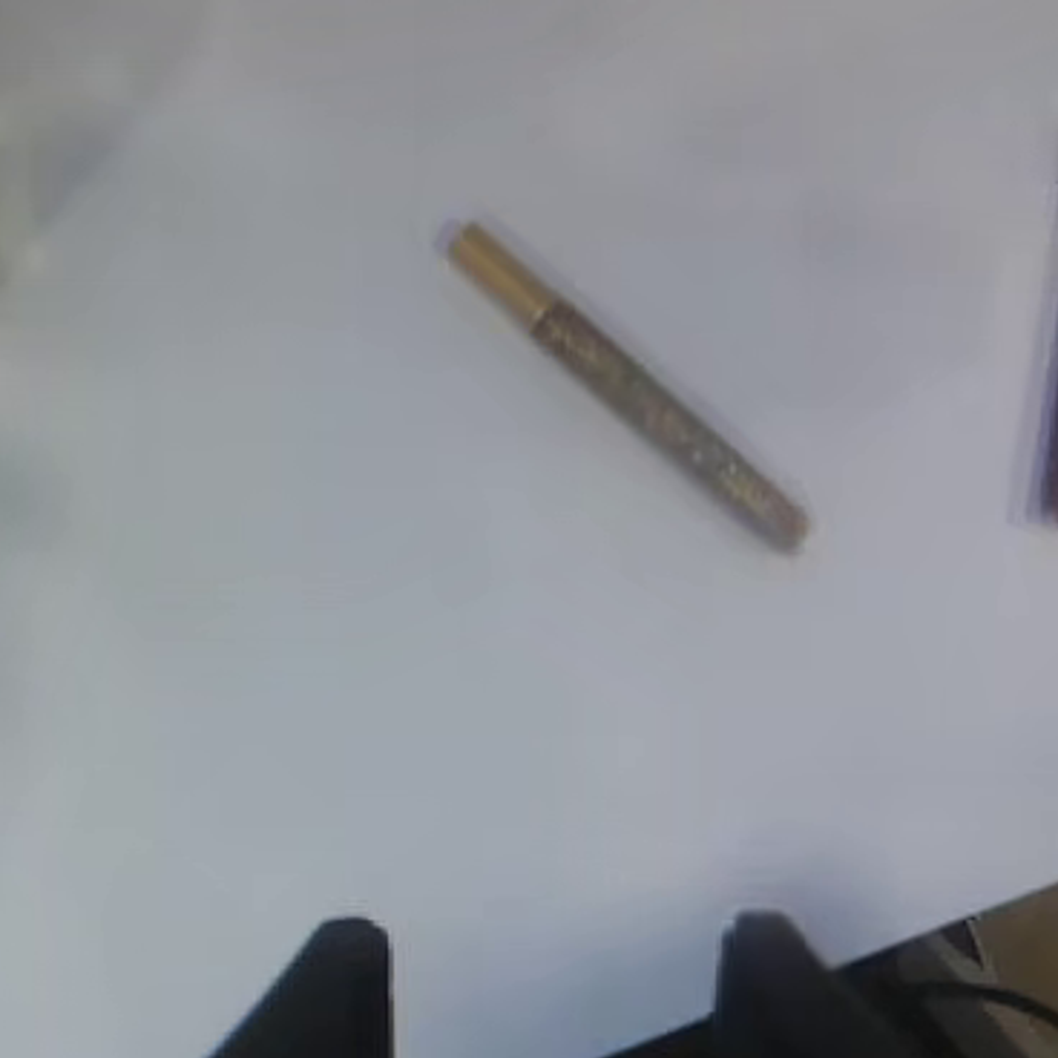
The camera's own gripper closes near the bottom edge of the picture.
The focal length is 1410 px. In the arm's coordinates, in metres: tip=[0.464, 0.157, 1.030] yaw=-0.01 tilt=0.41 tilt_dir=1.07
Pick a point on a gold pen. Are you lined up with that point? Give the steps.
Gold pen: at (564, 332)
Going straight down, the gripper lands at: (345, 745)
Gap right in the picture ≈ 0.058 m
Gap up in the picture ≈ 0.113 m
Picture right, in the arm's axes = (cos(yaw), sin(yaw)) = (cos(-0.01), sin(-0.01)) = (1.000, -0.010)
Picture up, in the arm's axes = (-sin(yaw), cos(yaw)) = (0.010, 1.000)
Move = gap right × picture right + gap up × picture up = 0.058 × (1.000, -0.010) + 0.113 × (0.010, 1.000) = (0.059, 0.112) m
Target = tip + move = (0.464, 0.157) + (0.059, 0.112) = (0.523, 0.269) m
Length of the move = √(0.059² + 0.112²) = 0.127 m
Lined up (within 0.02 m)? 0.127 ≥ 0.02, so no
